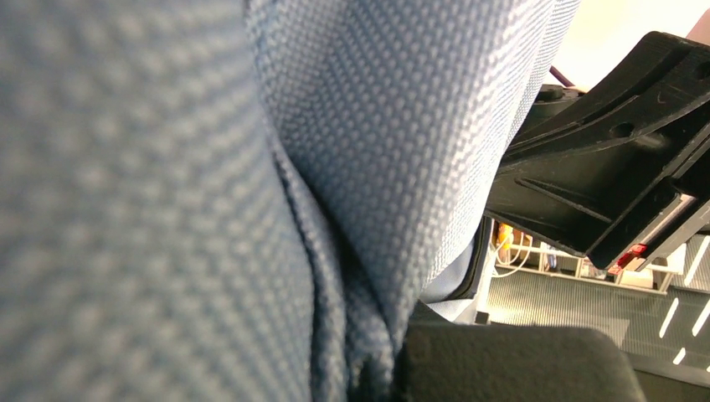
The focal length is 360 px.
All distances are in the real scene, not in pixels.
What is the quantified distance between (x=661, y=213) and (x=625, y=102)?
52 mm

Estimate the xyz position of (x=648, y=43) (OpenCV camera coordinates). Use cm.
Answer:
(13.3, -7.5, 16.6)

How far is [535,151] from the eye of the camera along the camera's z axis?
16.9 centimetres

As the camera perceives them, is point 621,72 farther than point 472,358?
Yes

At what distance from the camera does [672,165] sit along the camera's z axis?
0.505ft

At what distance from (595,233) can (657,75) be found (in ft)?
0.249

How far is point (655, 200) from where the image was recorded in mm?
161

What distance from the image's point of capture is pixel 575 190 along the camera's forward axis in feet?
0.584

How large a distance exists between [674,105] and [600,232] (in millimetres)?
64

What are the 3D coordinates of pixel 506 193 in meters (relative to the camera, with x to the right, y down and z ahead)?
(0.072, -0.006, 0.180)

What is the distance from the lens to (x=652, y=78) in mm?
159

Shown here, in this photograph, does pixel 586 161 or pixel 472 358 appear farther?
pixel 586 161

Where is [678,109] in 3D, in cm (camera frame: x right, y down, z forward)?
(12.7, -3.8, 14.3)

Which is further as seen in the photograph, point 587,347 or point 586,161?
point 586,161

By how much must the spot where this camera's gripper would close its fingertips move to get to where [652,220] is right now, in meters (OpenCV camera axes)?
(0.133, -0.010, 0.012)

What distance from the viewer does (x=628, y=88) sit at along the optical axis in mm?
162

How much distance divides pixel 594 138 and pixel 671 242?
6.6cm

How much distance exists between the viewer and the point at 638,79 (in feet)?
0.528

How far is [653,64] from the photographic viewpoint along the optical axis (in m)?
0.159

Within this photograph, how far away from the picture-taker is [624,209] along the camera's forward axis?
170mm

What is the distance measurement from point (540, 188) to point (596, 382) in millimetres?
162

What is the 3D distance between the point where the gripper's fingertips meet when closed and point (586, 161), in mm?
116
